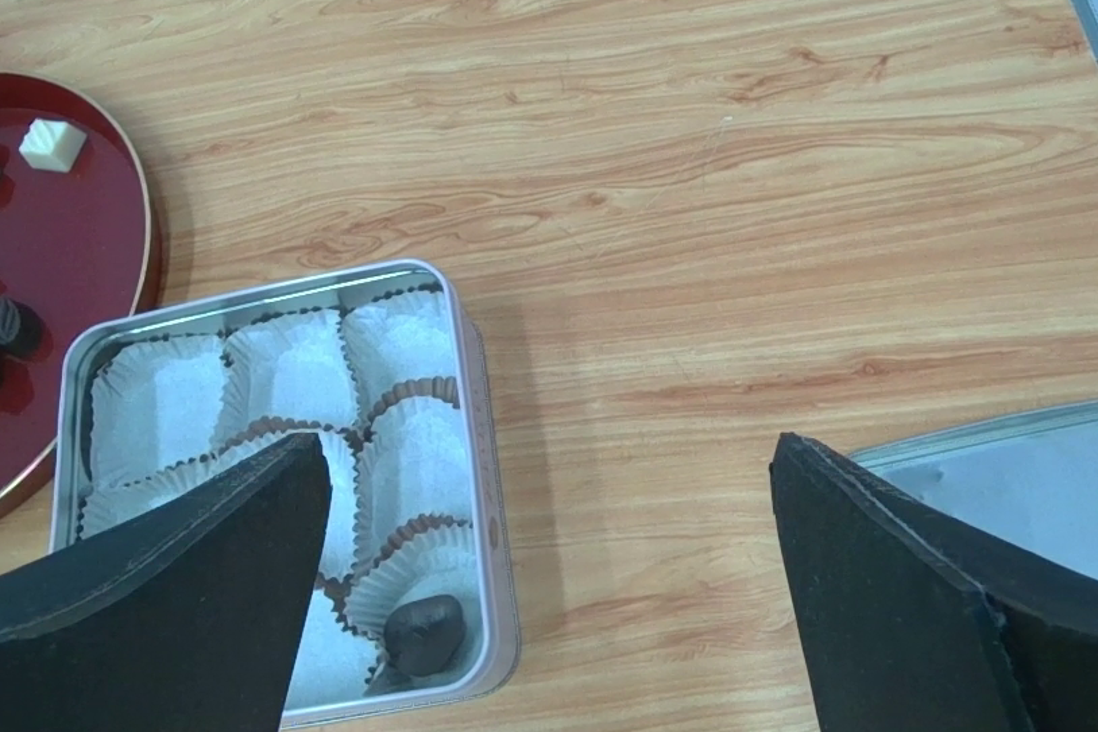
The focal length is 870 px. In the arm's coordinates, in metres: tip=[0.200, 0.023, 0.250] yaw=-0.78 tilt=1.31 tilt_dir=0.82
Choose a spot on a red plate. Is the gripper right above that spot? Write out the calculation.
Red plate: pixel (66, 233)
Where the gripper would land: (629, 630)
Gap right in the image ≈ -0.306 m
Gap up in the image ≈ 0.222 m
Image right, in the arm's axes = (cos(yaw), sin(yaw)) = (cos(-0.78), sin(-0.78)) = (0.711, -0.703)
Image up, in the arm's axes = (-sin(yaw), cos(yaw)) = (0.703, 0.711)
Move = gap right × image right + gap up × image up = -0.306 × (0.711, -0.703) + 0.222 × (0.703, 0.711) = (-0.061, 0.373) m
Target = tip + move = (0.200, 0.023) + (-0.061, 0.373) = (0.139, 0.396) m
Length of the move = √((-0.061)² + 0.373²) = 0.378 m
Lined up (within 0.02 m)? 0.378 ≥ 0.02, so no
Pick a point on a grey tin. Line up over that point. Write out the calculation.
Grey tin: pixel (348, 287)
Where the gripper would land: (629, 630)
Gap right in the image ≈ -0.121 m
Gap up in the image ≈ 0.152 m
Image right, in the arm's axes = (cos(yaw), sin(yaw)) = (cos(-0.78), sin(-0.78)) = (0.711, -0.703)
Image up, in the arm's axes = (-sin(yaw), cos(yaw)) = (0.703, 0.711)
Move = gap right × image right + gap up × image up = -0.121 × (0.711, -0.703) + 0.152 × (0.703, 0.711) = (0.021, 0.193) m
Target = tip + move = (0.200, 0.023) + (0.021, 0.193) = (0.221, 0.216) m
Length of the move = √(0.021² + 0.193²) = 0.194 m
Lined up already (within 0.02 m)? 0.194 ≥ 0.02, so no
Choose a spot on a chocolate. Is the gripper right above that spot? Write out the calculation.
Chocolate: pixel (12, 328)
Where the gripper would land: (629, 630)
Gap right in the image ≈ -0.312 m
Gap up in the image ≈ 0.157 m
Image right, in the arm's axes = (cos(yaw), sin(yaw)) = (cos(-0.78), sin(-0.78)) = (0.711, -0.703)
Image up, in the arm's axes = (-sin(yaw), cos(yaw)) = (0.703, 0.711)
Move = gap right × image right + gap up × image up = -0.312 × (0.711, -0.703) + 0.157 × (0.703, 0.711) = (-0.111, 0.331) m
Target = tip + move = (0.200, 0.023) + (-0.111, 0.331) = (0.089, 0.354) m
Length of the move = √((-0.111)² + 0.331²) = 0.349 m
Lined up (within 0.02 m)? 0.349 ≥ 0.02, so no
